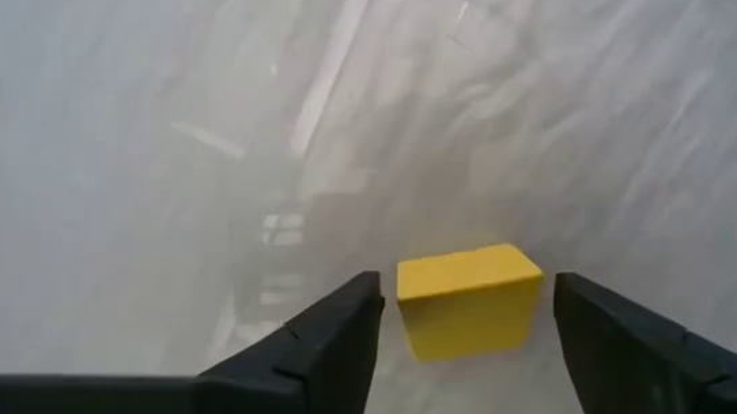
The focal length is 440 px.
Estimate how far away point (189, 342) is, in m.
0.113
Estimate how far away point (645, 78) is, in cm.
10.8
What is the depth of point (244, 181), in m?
0.107
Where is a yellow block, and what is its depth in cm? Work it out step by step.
Location: (468, 300)
Edge pixels: (401, 314), (538, 291)
Apparent size = sqrt((538 - 401)**2 + (314 - 291)**2) = 139 px
True size ~ 3.1 cm
Depth = focal length * true size / apparent size = 440 * 3.1 / 139 = 9.8 cm
